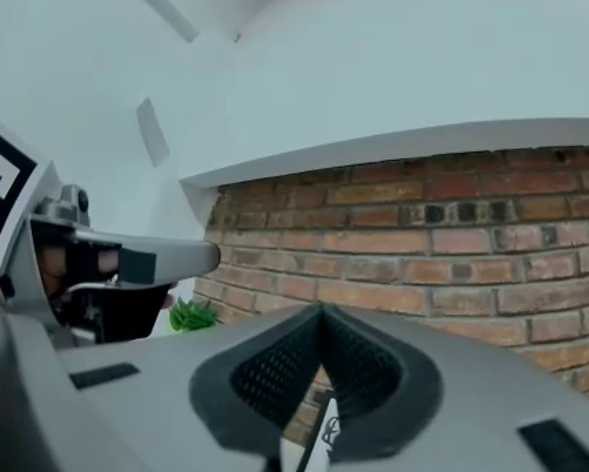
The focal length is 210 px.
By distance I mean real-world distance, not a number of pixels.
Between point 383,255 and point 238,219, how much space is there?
46.6cm

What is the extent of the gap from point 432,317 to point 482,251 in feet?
0.521

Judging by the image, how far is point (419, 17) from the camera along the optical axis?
11.65 inches

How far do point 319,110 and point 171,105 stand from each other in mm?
684

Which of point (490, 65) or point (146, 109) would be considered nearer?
point (490, 65)

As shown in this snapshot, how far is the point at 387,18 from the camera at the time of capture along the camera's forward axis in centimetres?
35.0

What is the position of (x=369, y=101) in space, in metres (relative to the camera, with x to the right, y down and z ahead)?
(0.143, -0.261, 0.332)

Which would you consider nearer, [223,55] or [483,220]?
[483,220]

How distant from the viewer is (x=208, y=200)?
2.539 ft

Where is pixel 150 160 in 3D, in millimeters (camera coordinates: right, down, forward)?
(-548, -262, 676)

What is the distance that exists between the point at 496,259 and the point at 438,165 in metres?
0.233

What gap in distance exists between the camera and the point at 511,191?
11.10 inches

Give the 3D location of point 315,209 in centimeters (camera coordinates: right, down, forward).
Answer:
(5.5, -6.7, 53.0)

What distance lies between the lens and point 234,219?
693mm

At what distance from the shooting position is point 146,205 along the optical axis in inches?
25.78

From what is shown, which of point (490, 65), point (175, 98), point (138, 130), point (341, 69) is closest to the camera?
point (490, 65)

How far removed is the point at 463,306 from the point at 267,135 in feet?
1.828

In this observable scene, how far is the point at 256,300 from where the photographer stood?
1.859 ft

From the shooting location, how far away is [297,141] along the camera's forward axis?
409 mm

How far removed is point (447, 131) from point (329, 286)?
39.5 cm

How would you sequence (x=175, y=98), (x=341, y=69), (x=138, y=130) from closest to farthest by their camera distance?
1. (x=341, y=69)
2. (x=138, y=130)
3. (x=175, y=98)

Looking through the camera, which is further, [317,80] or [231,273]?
[231,273]

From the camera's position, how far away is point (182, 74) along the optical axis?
705 millimetres
